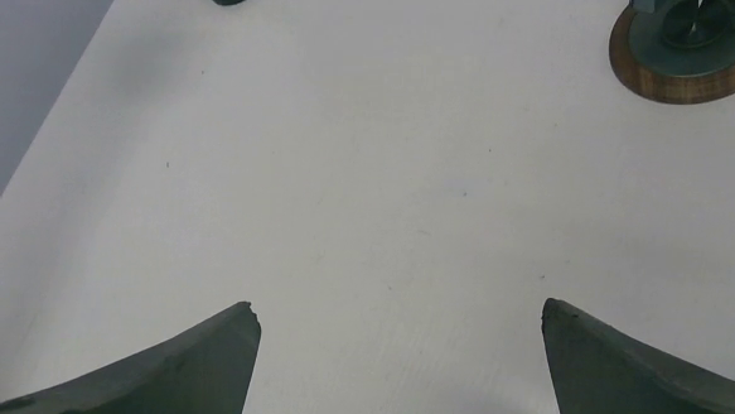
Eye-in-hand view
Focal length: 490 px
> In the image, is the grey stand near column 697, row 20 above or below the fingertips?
Above
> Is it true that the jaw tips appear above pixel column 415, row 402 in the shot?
Yes
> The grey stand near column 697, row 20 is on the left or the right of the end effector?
Right
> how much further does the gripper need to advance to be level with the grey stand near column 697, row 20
About 204 mm
